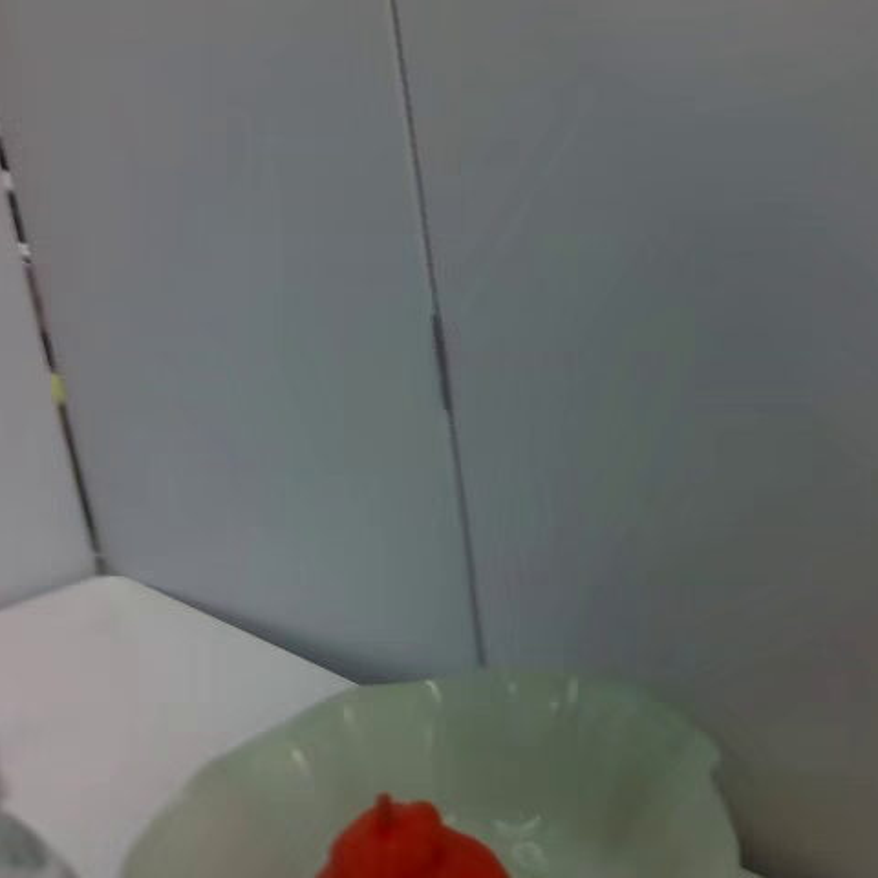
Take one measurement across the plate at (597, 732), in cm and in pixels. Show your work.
Actual size ≈ 20.0 cm
Edges: (200, 773), (714, 773)
Apparent size = 714 - 200 = 514 px
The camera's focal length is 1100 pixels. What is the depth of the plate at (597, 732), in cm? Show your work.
Depth = focal length * actual size / apparent size = 1100 * 20.0 / 514 = 42.8 cm
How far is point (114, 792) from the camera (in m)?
0.539
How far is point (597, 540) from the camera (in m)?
0.483
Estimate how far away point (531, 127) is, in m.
0.435
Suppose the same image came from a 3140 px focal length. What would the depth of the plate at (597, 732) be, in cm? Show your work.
Depth = focal length * actual size / apparent size = 3140 * 20.0 / 514 = 122.2 cm
